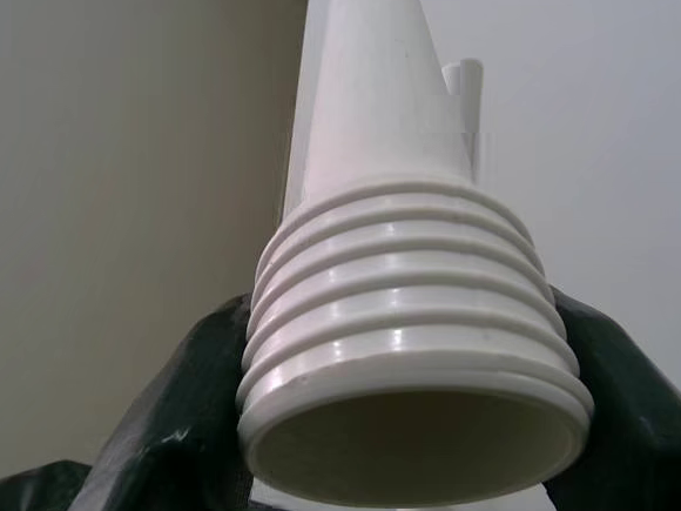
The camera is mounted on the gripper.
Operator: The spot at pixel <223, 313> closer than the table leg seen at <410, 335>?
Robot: No.
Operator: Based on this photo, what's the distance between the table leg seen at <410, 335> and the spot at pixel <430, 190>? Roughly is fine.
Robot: 22mm.
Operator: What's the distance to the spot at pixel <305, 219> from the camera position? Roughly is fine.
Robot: 70mm.
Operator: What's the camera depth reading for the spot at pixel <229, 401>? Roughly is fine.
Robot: 63mm.
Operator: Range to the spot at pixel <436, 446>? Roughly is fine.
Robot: 77mm.
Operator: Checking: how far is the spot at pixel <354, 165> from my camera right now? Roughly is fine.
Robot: 76mm.
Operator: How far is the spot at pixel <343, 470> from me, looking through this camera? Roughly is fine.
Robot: 76mm.
